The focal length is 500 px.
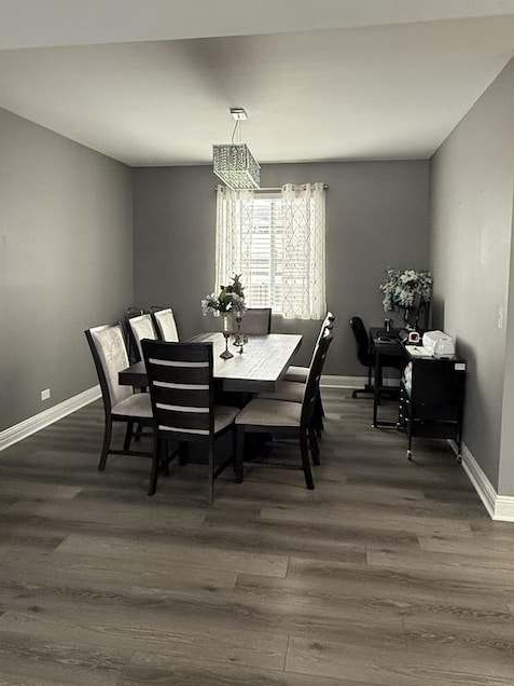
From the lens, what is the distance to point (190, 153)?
17.5 feet

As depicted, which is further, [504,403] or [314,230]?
[314,230]

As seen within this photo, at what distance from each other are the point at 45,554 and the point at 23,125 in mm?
3350

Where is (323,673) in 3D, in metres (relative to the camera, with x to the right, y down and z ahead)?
(0.24, 1.16, 1.85)

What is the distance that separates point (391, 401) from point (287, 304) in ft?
5.39

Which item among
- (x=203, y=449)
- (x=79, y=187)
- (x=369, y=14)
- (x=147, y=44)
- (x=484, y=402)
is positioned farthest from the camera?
(x=79, y=187)

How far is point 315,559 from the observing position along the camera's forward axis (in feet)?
8.26

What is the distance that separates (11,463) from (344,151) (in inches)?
166

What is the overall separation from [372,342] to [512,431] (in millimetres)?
2407

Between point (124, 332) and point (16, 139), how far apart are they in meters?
2.48

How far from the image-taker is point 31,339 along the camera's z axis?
14.3 ft

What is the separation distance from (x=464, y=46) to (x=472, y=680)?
2.91 meters

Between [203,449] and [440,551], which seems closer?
[440,551]

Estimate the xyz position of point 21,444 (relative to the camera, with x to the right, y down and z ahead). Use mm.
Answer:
(-1881, 800, 4060)

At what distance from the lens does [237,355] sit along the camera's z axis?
12.9ft

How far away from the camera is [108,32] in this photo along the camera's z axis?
1777 mm

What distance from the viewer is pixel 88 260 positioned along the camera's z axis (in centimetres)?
523

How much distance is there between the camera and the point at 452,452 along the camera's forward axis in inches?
154

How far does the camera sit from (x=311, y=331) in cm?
597

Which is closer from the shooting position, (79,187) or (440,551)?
(440,551)

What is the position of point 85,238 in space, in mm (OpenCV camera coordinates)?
(-1787, -1094, 5144)

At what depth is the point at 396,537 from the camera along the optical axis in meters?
2.72

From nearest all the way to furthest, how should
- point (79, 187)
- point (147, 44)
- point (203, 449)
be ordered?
point (147, 44) → point (203, 449) → point (79, 187)
